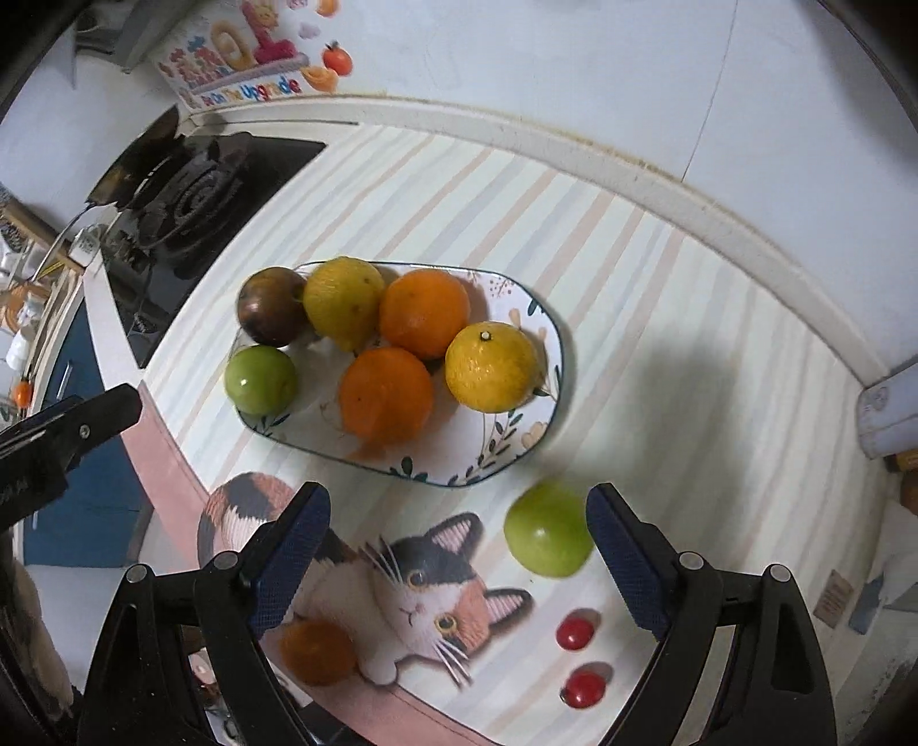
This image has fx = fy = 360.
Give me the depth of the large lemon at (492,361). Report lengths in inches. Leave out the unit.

7.8

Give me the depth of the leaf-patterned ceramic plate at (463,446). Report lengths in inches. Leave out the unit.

9.3

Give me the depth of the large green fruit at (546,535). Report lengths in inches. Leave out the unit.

7.1

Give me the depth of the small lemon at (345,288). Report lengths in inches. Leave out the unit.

8.9

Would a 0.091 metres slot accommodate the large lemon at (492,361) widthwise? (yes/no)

Yes.

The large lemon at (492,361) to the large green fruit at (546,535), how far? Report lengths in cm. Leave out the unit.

10.2

